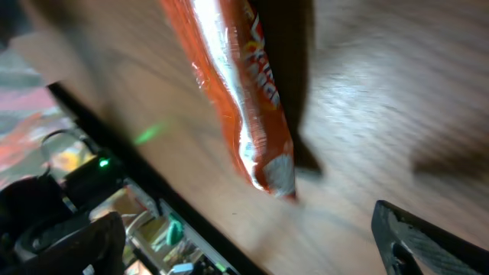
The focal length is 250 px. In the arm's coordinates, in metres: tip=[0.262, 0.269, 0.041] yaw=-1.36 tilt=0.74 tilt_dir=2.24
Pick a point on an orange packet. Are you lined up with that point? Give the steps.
Orange packet: pixel (238, 84)
Where the gripper would land if it went straight down: (310, 149)
Gap right in the image ~ -0.029 m
Gap up in the image ~ 0.037 m
Image right, in the arm's axes = (cos(yaw), sin(yaw)) = (cos(-1.36), sin(-1.36)) = (0.209, -0.978)
Image up, in the arm's axes = (-sin(yaw), cos(yaw)) = (0.978, 0.209)
Move = gap right * image right + gap up * image up = -0.029 * (0.209, -0.978) + 0.037 * (0.978, 0.209) = (0.030, 0.036) m
Goal = tip + move = (0.262, 0.269) + (0.030, 0.036) = (0.292, 0.305) m
Length of the move = sqrt(0.030**2 + 0.036**2) = 0.047 m
Lined up (within 0.02 m)? 0.047 >= 0.02, so no
